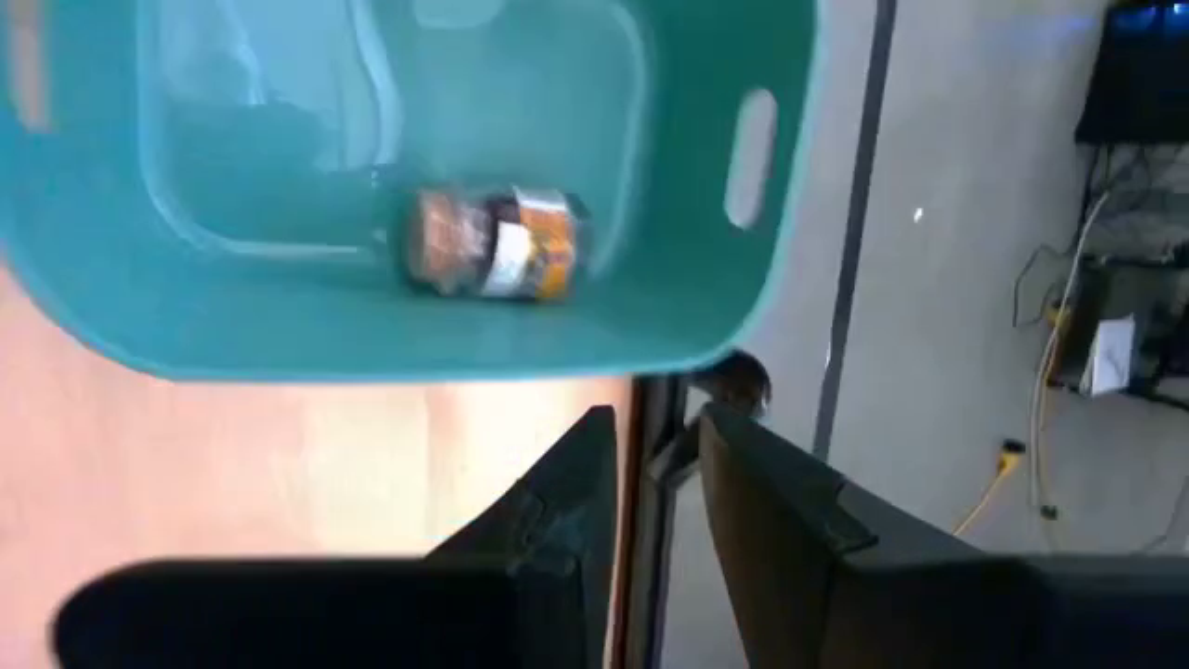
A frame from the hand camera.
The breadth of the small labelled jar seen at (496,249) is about 3.6 centimetres.
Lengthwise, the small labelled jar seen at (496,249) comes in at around 6.0 centimetres.
